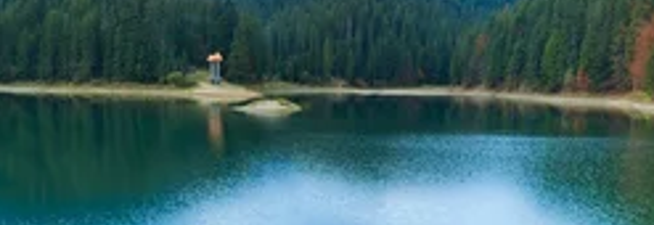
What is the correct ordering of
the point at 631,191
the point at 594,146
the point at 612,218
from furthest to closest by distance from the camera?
the point at 594,146 > the point at 631,191 > the point at 612,218

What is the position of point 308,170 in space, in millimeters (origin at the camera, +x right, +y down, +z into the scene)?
(-703, 2313, 36859)

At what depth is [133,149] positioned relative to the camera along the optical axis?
44.6 meters

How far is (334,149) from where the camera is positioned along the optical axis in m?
45.7

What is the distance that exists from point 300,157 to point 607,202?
17.0 meters

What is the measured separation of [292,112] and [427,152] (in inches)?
1409

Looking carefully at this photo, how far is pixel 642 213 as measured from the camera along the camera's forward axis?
25.5m

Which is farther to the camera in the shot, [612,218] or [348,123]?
[348,123]

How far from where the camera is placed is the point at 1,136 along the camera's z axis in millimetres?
51662

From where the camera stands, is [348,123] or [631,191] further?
[348,123]

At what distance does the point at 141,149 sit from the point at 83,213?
63.3 ft

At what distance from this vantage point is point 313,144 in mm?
48372

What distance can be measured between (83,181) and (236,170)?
5988mm

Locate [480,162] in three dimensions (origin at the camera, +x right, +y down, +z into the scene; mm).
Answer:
(6667, 2178, 39896)

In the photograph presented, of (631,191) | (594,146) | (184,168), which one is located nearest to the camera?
(631,191)

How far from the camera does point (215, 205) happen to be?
27.5 m

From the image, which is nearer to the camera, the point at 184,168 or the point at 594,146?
the point at 184,168

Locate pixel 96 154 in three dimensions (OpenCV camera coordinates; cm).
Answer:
(-1030, 191, 4218)

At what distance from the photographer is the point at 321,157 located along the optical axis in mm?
41845

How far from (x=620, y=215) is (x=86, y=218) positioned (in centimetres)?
1444

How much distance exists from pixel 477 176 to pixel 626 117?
1598 inches

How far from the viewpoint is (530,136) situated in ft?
178

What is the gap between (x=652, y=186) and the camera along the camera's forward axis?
101 feet
